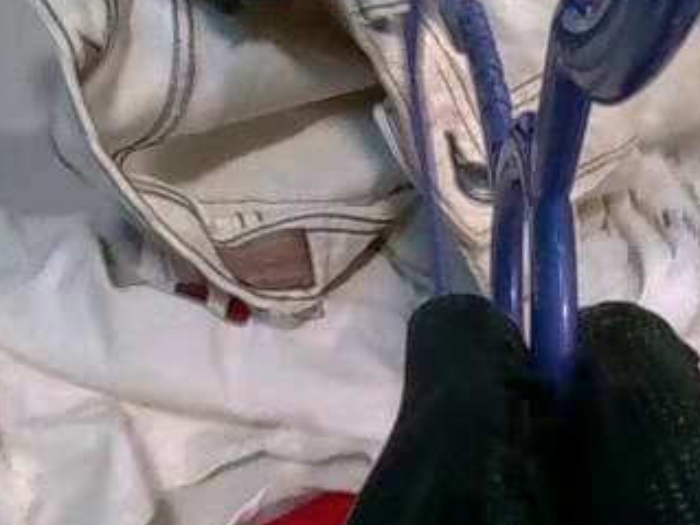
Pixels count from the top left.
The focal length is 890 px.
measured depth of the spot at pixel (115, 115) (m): 0.28
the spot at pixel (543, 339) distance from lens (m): 0.08
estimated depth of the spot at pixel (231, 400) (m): 0.32
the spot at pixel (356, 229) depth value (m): 0.35
